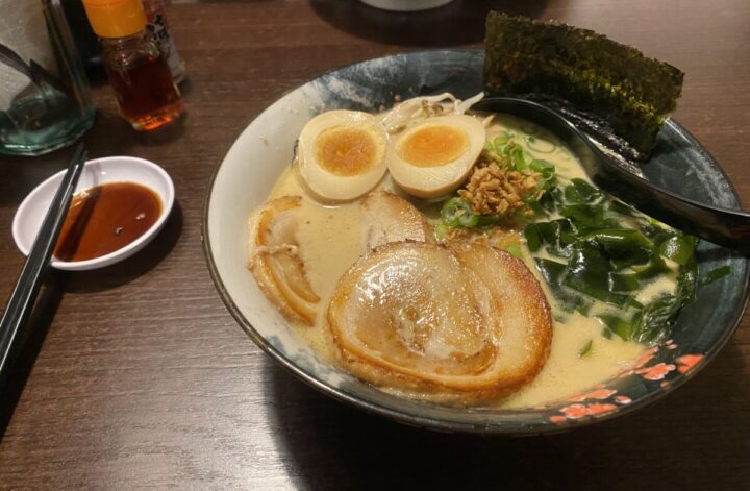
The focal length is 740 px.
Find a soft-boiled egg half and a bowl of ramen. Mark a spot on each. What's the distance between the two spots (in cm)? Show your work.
Soft-boiled egg half: pixel (435, 154), depth ≈ 36.1 cm
Bowl of ramen: pixel (461, 254), depth ≈ 31.4 cm
Difference in the image plane ≈ 4.9 cm
Depth difference = 36.1 - 31.4 = 4.7 cm
Total distance = √(difference in the image plane² + depth difference²) = √(4.9² + 4.7²) = 6.8 cm
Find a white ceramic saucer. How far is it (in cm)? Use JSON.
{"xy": [90, 179], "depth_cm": 43.3}
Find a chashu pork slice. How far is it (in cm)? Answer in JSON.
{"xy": [442, 321], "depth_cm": 28.6}
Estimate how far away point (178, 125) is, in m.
0.479
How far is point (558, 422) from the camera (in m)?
0.244
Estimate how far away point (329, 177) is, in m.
0.366
